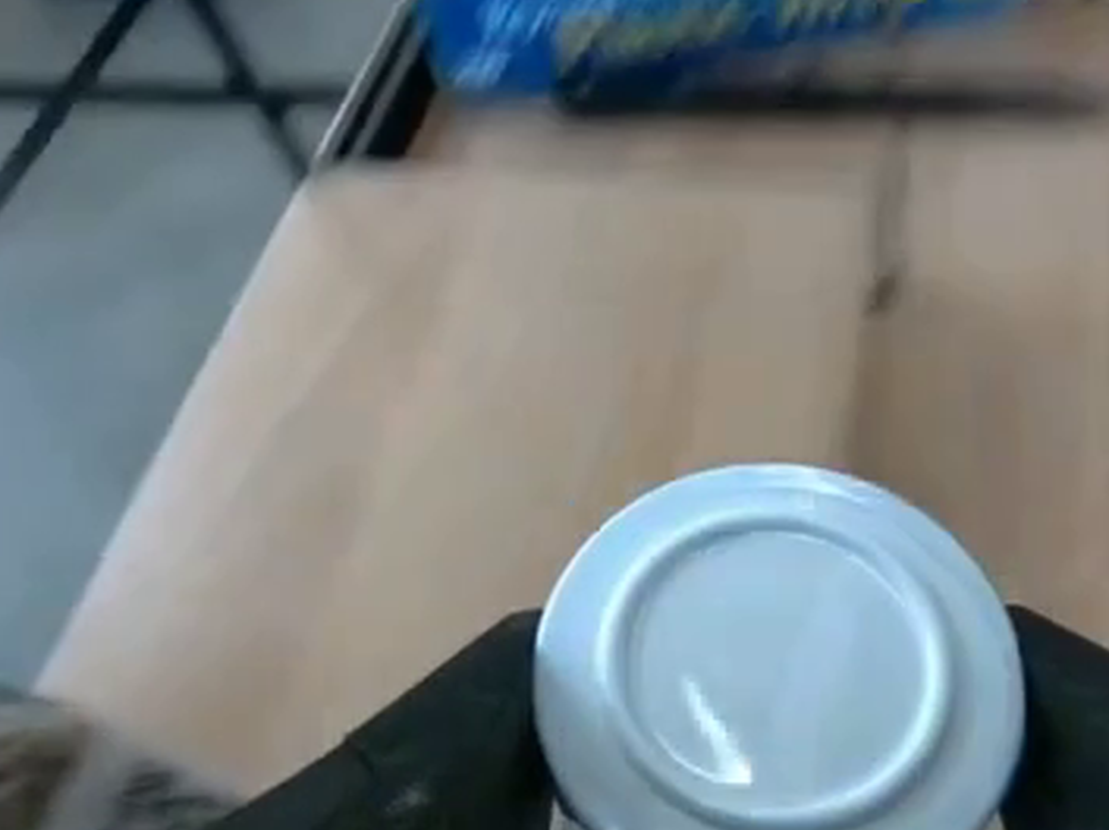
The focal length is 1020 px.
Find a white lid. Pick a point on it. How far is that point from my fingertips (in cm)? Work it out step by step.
Where the fingertips would meet: at (777, 655), depth ≈ 11.0 cm
White lid: at (783, 677), depth ≈ 8.6 cm
Forward = object depth - fingertip depth = 8.6 - 11.0 = -2.4 cm
Right of the fingertips ≈ -0.2 cm
Down from the fingertips ≈ -0.2 cm
Total distance = √(forward² + right² + down²) = √((-2.4)² + (-0.2)² + (-0.2)²) = 2.4 cm
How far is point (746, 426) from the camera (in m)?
0.266
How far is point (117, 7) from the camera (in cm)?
213.5
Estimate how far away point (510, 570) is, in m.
0.258
